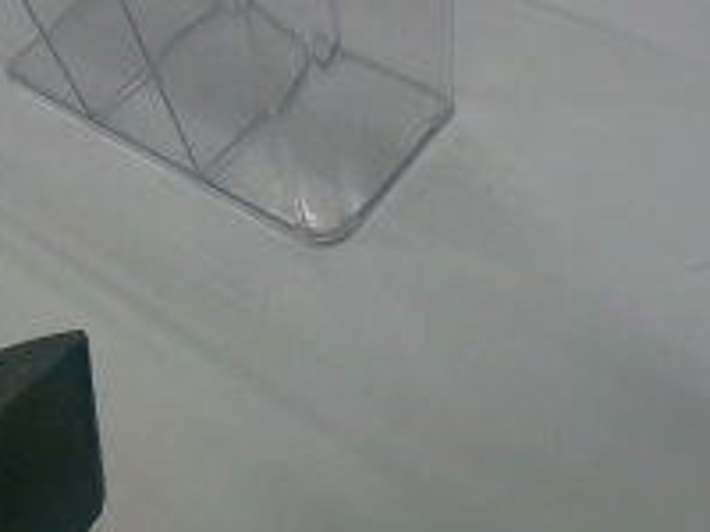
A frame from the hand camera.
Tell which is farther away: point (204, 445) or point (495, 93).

point (495, 93)

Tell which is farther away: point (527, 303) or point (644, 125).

point (644, 125)

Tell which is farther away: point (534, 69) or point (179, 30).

point (534, 69)

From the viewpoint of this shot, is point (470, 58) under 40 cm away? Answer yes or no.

yes

